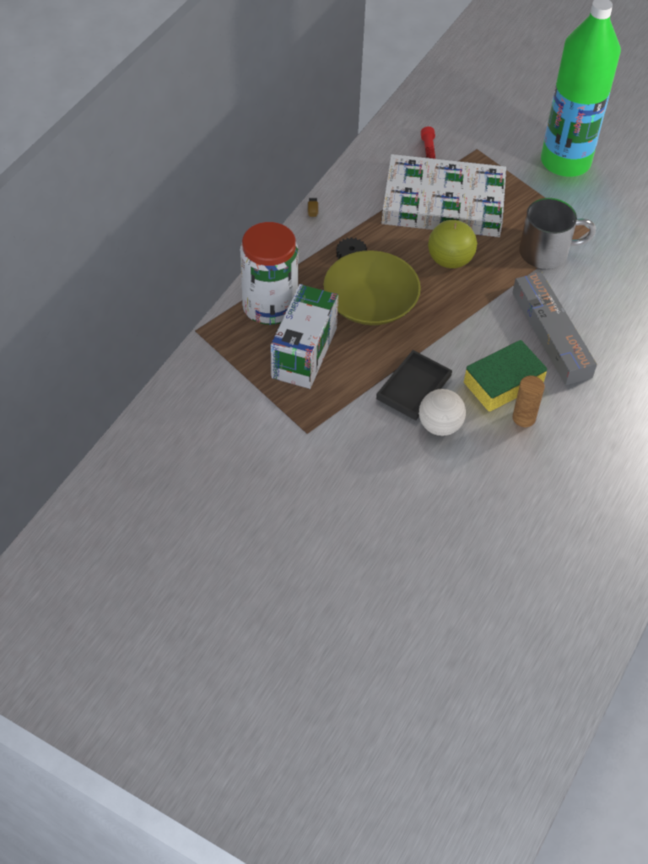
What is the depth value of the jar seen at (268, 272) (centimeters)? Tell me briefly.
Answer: Looks like 183 cm.
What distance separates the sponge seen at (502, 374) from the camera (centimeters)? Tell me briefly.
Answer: I'd estimate 185 cm.
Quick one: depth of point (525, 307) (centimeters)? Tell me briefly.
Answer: It's 195 cm away.
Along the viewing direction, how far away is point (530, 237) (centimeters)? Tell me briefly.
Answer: It's roughly 199 cm from the lens.
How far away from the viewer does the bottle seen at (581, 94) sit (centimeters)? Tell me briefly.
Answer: I'd estimate 201 cm.
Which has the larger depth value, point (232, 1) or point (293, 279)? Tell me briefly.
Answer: Farther: point (232, 1)
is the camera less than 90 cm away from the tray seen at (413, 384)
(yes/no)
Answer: No.
